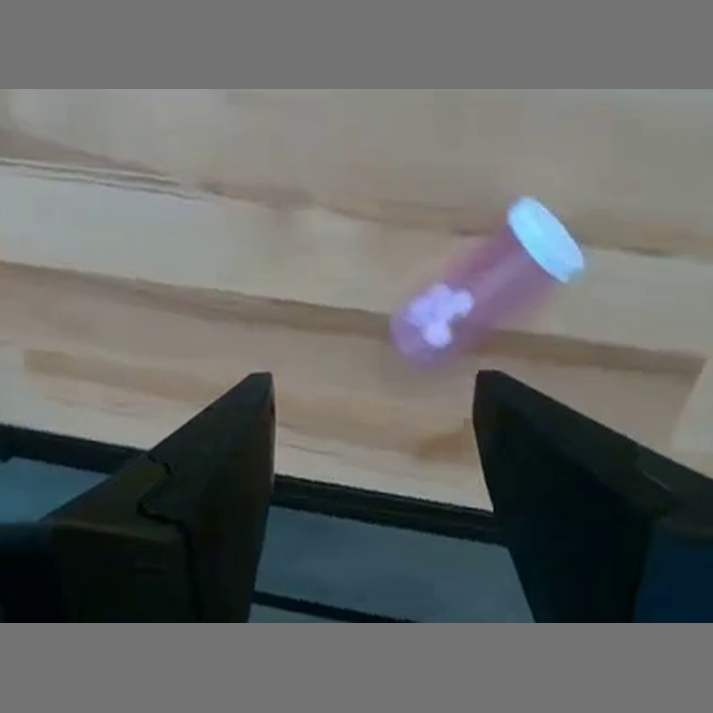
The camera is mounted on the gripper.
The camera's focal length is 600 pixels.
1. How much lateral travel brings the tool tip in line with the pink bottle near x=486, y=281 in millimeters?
right: 46
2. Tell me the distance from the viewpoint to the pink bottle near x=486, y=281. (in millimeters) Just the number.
211
